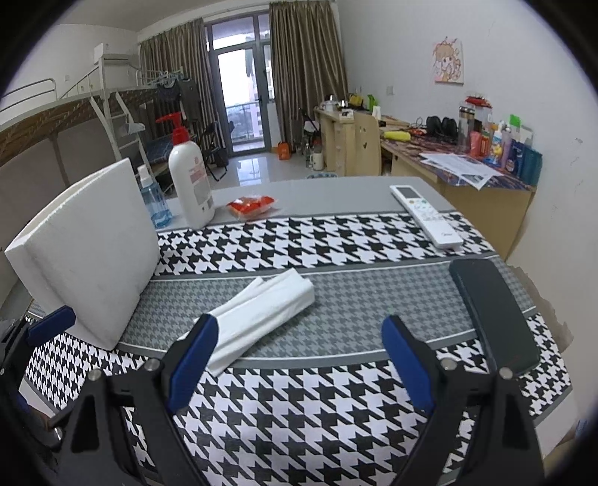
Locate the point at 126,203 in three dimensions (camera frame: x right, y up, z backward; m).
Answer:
(-0.212, 0.063, -0.217)

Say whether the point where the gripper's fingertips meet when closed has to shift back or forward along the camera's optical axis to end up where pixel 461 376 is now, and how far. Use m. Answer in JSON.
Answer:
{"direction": "back", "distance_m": 0.071}

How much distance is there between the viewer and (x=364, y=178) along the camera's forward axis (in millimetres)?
476

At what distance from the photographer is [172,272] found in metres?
0.284

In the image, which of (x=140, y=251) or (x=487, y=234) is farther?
(x=487, y=234)

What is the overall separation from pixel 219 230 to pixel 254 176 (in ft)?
8.401

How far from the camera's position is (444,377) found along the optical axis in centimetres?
6.1

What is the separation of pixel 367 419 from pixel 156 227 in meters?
0.461

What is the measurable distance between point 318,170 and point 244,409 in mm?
2762

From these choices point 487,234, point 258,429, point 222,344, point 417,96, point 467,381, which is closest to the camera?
point 467,381

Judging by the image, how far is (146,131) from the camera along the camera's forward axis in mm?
2821

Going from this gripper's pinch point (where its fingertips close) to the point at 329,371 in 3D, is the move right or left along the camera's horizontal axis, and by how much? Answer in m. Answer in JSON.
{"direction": "right", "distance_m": 0.024}

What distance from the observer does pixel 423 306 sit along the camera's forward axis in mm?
209

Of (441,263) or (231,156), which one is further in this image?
(231,156)

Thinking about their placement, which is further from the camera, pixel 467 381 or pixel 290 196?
pixel 290 196

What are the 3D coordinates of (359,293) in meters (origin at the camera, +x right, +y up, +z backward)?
(0.063, -0.041, -0.234)

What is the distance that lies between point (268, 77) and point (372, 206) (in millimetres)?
3773

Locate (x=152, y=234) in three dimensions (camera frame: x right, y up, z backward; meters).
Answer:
(-0.208, 0.028, -0.276)

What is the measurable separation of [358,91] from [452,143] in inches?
88.05

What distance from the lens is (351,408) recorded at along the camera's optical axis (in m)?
0.144

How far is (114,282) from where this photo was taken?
198 millimetres

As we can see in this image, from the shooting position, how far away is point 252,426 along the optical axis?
0.446ft

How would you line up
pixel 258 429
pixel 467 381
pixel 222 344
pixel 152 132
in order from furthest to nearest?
pixel 152 132
pixel 222 344
pixel 258 429
pixel 467 381

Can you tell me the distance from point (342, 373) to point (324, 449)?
6.7cm

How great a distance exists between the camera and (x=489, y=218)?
579 millimetres

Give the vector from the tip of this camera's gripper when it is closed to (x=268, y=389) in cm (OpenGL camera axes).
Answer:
(-2.6, -7.3, -3.2)

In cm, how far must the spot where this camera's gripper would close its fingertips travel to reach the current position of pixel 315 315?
9.3
